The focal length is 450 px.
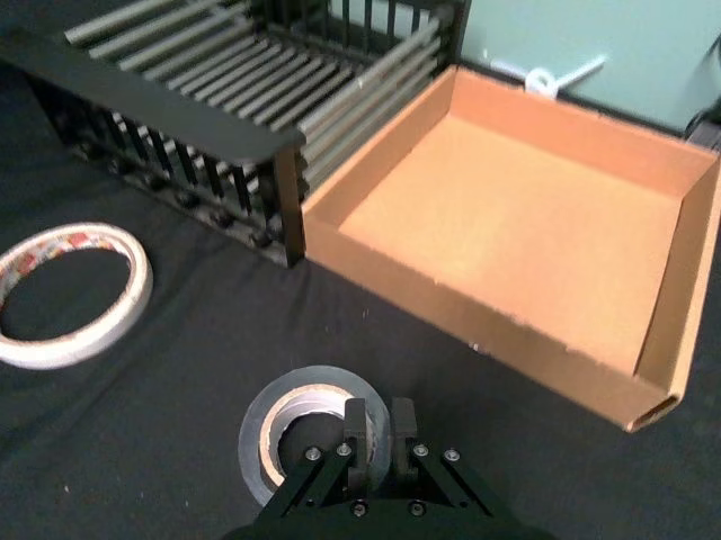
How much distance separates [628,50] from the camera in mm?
363

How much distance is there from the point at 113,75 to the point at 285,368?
18.4cm

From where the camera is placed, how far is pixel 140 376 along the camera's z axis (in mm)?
224

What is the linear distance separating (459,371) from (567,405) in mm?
55

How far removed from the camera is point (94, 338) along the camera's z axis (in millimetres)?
227

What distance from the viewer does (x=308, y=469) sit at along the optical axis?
0.147m

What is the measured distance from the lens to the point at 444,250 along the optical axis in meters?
0.284

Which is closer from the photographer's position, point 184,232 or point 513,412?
point 513,412

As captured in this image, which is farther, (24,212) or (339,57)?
(339,57)

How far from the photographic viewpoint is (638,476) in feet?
0.653

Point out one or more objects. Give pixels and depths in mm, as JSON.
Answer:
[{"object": "silver tape", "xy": [302, 428], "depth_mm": 209}, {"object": "brown box", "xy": [676, 271], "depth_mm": 256}]

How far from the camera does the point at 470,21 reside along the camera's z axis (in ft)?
1.396

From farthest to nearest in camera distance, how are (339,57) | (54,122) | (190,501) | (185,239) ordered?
(339,57), (54,122), (185,239), (190,501)

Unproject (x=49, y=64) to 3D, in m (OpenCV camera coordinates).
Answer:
(-0.177, -0.119, 0.247)

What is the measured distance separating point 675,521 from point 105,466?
0.249 m

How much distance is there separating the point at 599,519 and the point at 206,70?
16.91 inches

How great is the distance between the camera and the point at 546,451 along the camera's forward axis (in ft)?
0.673

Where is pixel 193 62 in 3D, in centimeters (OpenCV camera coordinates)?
(-15.0, -19.0, 38.9)
